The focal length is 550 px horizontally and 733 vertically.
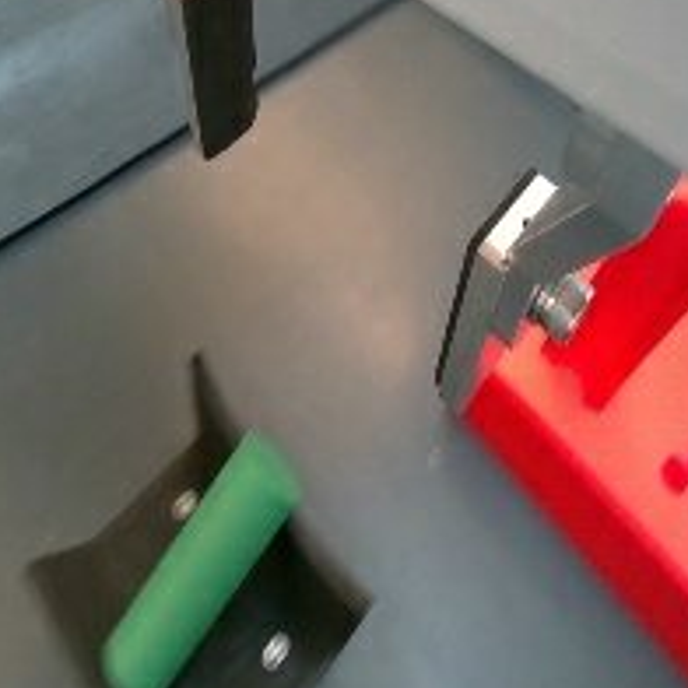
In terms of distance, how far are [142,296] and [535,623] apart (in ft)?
0.925

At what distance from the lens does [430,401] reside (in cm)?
36.1

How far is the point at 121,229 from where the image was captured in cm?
37.3

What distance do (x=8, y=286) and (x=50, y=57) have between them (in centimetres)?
12.0

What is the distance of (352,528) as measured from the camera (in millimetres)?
318

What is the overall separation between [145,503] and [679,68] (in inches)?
11.28

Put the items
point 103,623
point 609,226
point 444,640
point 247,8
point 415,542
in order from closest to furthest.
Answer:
point 609,226 < point 247,8 < point 103,623 < point 444,640 < point 415,542

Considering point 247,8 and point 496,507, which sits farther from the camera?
point 496,507

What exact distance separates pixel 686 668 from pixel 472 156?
11.96 inches

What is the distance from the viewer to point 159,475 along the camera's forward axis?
30.2 cm

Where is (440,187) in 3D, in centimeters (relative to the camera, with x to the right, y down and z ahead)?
(7.6, -9.4, 44.2)

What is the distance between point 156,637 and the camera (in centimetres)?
23.2

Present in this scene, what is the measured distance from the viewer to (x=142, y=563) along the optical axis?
0.282 m

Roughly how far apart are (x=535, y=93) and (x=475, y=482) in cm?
30.6

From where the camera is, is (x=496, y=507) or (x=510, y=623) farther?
(x=496, y=507)

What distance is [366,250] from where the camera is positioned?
403mm

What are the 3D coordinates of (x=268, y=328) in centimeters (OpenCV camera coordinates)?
(-5.0, -0.8, 36.2)

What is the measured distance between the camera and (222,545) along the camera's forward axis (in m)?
0.228

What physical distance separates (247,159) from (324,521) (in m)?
0.221

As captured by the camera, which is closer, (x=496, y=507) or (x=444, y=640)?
(x=444, y=640)

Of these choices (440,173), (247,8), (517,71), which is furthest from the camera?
(517,71)

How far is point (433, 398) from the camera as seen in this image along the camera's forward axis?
362 millimetres

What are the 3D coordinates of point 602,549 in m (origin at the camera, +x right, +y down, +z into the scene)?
(0.145, 0.087, 0.319)
